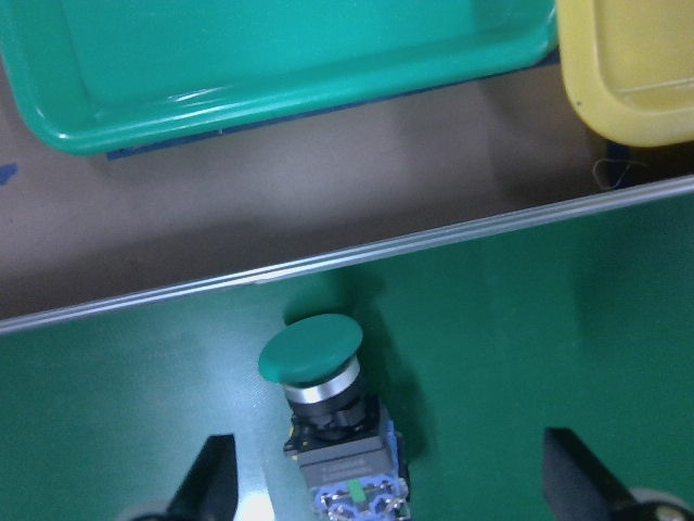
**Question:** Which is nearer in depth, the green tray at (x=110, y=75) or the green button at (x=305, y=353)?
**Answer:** the green button

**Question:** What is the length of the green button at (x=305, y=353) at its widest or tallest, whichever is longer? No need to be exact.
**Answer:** 4 cm

